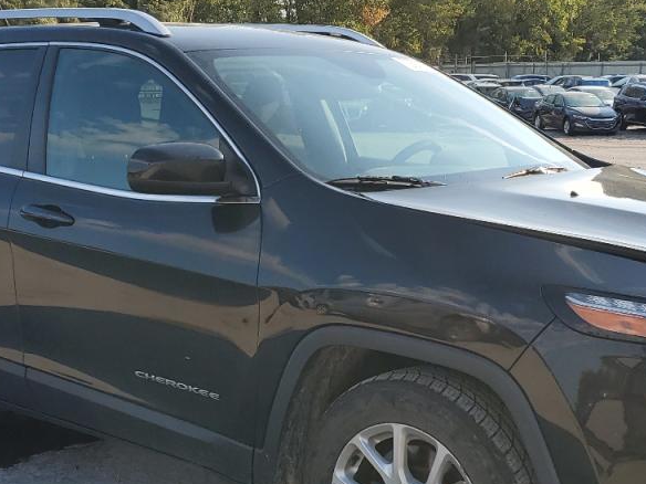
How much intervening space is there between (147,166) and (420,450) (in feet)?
4.09

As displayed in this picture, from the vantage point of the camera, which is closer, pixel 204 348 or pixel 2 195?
pixel 204 348

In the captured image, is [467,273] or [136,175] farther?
[136,175]

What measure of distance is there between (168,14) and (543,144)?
67.9 m

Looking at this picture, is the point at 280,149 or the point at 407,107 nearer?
the point at 280,149

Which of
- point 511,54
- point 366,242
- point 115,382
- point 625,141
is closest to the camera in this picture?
point 366,242

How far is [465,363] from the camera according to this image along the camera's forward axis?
9.64 ft

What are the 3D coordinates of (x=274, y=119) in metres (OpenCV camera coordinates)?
(-0.16, -0.41, 3.71)

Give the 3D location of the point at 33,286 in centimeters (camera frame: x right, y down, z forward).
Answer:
(-110, 17, 414)

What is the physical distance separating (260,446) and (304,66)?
1.49 meters

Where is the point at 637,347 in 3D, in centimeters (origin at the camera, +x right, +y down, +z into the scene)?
(79, 26, 268)

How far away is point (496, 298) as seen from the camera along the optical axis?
2.90 m

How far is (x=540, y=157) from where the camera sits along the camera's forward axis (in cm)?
428

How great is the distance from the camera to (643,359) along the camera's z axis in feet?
8.76

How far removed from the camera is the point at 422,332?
3.02 metres

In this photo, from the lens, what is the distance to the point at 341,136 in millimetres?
3797

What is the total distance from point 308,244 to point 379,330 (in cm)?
38

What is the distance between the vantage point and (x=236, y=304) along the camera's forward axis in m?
3.46

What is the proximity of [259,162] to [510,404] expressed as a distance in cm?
119

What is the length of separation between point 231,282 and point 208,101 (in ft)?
2.18

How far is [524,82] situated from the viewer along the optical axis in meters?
50.6

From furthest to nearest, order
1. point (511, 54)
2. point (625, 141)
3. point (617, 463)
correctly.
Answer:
point (511, 54) > point (625, 141) > point (617, 463)

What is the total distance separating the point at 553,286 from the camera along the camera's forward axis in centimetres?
284
